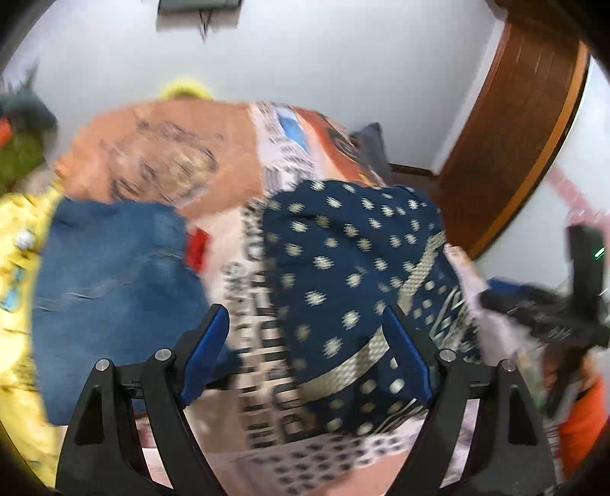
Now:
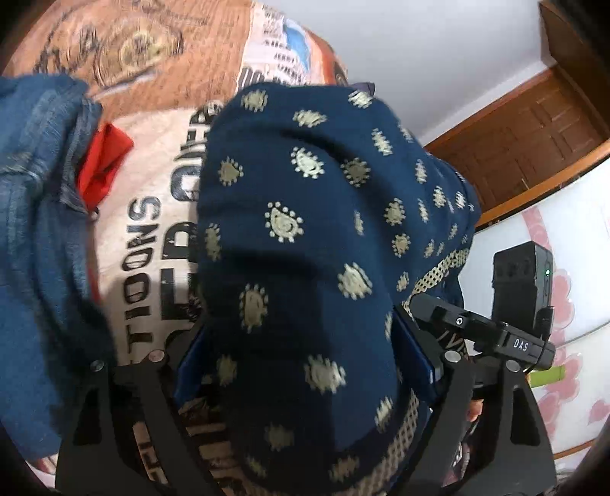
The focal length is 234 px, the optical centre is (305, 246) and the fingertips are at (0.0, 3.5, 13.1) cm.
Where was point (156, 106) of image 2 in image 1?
[216, 209]
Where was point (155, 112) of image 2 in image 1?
[217, 214]
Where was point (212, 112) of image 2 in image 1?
[253, 206]
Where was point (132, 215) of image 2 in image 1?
[226, 273]
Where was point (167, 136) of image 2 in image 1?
[231, 227]
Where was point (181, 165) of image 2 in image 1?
[247, 242]
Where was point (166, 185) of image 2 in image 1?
[242, 255]
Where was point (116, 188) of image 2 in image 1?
[210, 262]
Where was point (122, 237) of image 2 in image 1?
[224, 285]
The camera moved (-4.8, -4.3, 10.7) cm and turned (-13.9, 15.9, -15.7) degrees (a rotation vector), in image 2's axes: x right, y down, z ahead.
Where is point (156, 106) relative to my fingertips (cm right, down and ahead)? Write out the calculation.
Same point in image 1: (216, 209)
Lens distortion: too large to triangulate
Estimated depth ≈ 15.9 cm
Right of the camera ≈ -14.3 cm
Down from the camera ≈ -13.4 cm
From the fingertips = (right, down, depth) - fingertips = (-14.3, -13.4, 15.9) - (0.0, 3.5, 13.1) = (-14.3, -16.9, 2.8) cm
If I closed now, would that point be between the fingertips? no
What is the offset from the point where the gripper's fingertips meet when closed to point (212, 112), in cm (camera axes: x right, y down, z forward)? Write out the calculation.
Same point in image 1: (253, 206)
Lens distortion: too large to triangulate
Estimated depth ≈ 17.2 cm
Right of the camera ≈ -8.4 cm
Down from the camera ≈ -12.0 cm
From the fingertips = (right, down, depth) - fingertips = (-8.4, -12.0, 17.2) - (0.0, 3.5, 13.1) = (-8.4, -15.5, 4.1) cm
If I closed now, would that point be between the fingertips? no
